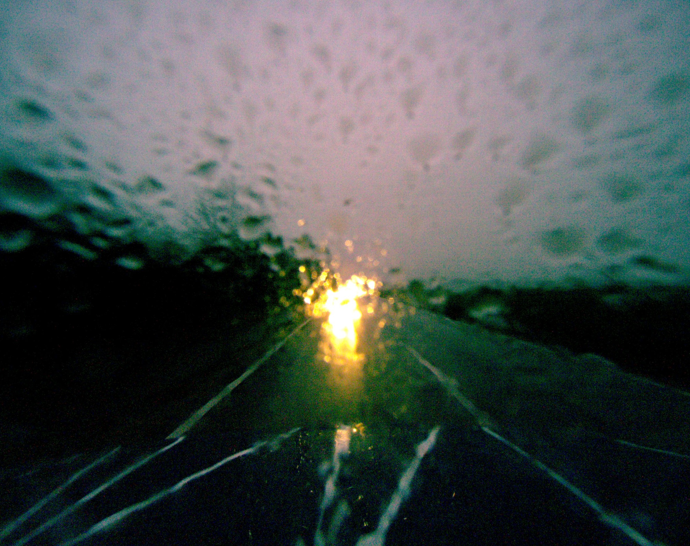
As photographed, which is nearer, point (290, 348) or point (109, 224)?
point (290, 348)

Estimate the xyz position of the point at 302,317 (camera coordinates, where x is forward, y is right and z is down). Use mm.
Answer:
(16302, -2612, 2733)

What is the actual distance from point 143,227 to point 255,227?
18392 millimetres

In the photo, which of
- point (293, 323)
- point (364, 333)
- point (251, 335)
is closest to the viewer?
point (364, 333)

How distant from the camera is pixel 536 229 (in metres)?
2.44

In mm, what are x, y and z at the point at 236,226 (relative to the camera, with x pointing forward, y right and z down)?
(24411, -9638, -4003)

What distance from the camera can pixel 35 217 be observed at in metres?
7.95

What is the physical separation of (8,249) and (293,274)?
2462cm

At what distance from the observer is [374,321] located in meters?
12.5

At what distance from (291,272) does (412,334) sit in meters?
24.9

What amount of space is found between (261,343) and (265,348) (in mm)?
976

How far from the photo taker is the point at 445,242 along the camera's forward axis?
2.51 m

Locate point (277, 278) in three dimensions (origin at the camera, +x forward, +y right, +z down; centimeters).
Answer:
(2993, -751, 70)

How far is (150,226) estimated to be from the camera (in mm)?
10598

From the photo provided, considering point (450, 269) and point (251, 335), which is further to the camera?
point (251, 335)

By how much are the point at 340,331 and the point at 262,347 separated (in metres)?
2.98

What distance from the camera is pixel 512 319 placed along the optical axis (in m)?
16.8

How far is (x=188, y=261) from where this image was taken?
49.7 feet

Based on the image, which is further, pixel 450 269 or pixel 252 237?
pixel 252 237

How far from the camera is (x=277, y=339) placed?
30.6ft

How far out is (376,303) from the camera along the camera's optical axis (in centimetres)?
2549

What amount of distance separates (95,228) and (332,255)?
5183 cm

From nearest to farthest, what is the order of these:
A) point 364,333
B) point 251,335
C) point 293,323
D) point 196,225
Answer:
point 364,333 < point 251,335 < point 293,323 < point 196,225
